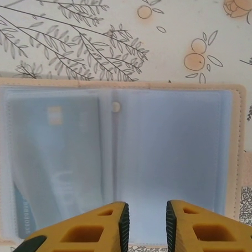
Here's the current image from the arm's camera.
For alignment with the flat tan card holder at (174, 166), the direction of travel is right.
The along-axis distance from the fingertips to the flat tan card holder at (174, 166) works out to 0.045 meters.
